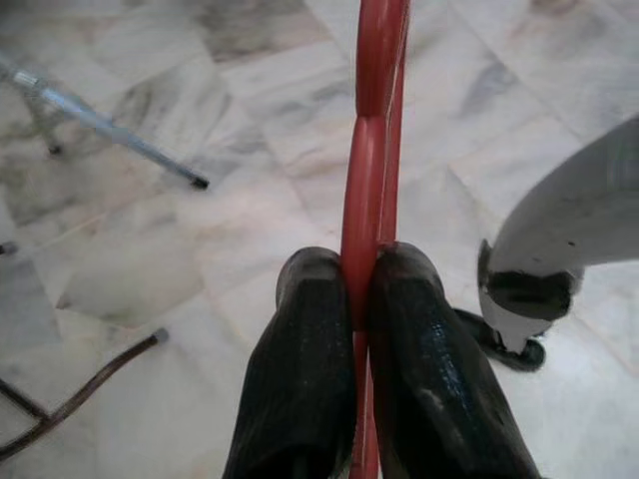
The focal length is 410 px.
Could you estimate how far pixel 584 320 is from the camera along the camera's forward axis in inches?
28.50

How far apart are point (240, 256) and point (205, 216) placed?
0.136 metres

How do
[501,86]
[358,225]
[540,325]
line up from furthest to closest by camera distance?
[501,86] > [540,325] > [358,225]

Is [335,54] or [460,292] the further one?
[335,54]

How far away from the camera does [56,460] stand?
79.2 cm

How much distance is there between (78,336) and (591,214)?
94.2 centimetres

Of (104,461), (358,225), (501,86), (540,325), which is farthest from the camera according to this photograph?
(501,86)

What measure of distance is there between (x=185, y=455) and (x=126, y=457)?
122 millimetres

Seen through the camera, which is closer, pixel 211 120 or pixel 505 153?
pixel 505 153

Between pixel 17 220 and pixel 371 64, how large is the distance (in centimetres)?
117.3

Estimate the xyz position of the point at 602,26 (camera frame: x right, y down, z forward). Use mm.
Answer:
(678, -514, 976)

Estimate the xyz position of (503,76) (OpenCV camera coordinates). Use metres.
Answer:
(0.429, -0.385, 0.955)

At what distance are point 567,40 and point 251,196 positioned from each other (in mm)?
850

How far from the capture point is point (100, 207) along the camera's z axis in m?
0.959

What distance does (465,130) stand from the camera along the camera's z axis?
0.913m

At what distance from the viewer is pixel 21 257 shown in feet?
3.064

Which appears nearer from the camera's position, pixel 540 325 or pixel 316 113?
pixel 540 325

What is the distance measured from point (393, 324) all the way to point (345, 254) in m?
0.022

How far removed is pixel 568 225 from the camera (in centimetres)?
28.4

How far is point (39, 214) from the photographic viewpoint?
38.28 inches

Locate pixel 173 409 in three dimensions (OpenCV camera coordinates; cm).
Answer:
(-29.5, 33.7, 78.5)

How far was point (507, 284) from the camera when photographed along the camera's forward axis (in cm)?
38.0

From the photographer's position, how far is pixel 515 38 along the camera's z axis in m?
0.993
